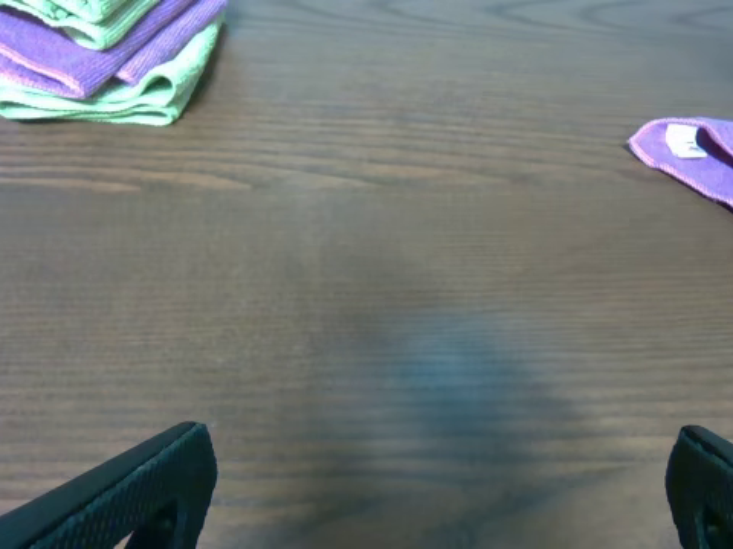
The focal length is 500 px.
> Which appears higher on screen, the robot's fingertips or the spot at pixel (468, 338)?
The spot at pixel (468, 338) is higher in the photo.
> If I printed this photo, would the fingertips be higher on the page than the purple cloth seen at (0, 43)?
No.
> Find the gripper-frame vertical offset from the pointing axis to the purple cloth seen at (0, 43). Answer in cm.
Move 6.8 centimetres up.
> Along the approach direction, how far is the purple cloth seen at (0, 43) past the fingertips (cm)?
23.9 centimetres.
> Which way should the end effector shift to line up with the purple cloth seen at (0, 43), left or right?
From what I can see, left.
